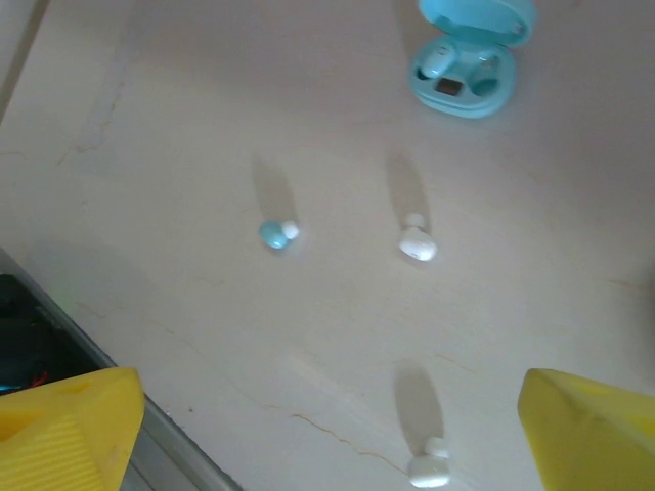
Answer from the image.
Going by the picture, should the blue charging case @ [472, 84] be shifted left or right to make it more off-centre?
Right.
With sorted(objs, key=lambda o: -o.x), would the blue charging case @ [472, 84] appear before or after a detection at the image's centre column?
Before.
